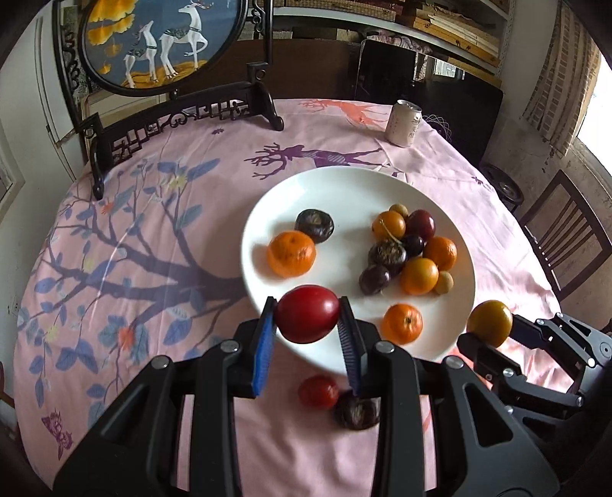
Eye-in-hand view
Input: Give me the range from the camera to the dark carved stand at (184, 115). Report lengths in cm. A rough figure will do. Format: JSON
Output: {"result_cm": 36}
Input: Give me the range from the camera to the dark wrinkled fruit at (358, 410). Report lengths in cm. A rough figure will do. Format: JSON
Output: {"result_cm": 15}
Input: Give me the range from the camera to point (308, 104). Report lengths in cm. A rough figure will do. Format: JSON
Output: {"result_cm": 52}
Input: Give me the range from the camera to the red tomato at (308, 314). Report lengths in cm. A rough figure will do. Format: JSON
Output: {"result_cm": 11}
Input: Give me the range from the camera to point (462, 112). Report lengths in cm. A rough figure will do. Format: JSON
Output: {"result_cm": 126}
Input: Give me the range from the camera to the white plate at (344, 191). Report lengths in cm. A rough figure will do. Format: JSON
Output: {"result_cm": 30}
